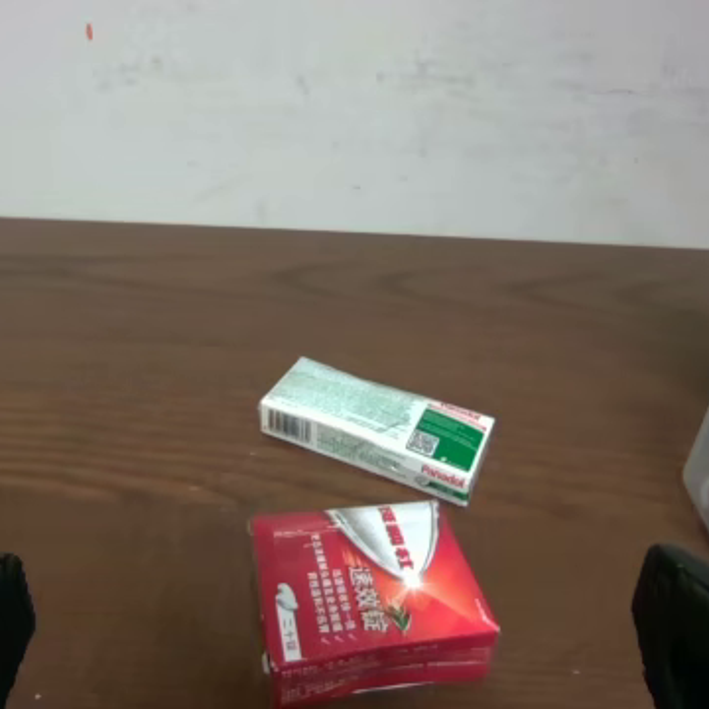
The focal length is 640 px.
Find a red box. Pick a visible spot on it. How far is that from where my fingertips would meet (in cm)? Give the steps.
Where the fingertips would meet: at (311, 581), depth ≈ 9.5 cm
Red box: at (377, 617), depth ≈ 23.3 cm
Forward = object depth - fingertip depth = 23.3 - 9.5 = 13.8 cm
Right of the fingertips ≈ 2.3 cm
Down from the fingertips ≈ 6.2 cm
Total distance = √(forward² + right² + down²) = √(13.8² + 2.3² + 6.2²) = 15.3 cm
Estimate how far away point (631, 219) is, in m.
0.591
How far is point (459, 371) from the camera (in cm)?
42.8
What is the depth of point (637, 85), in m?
0.524
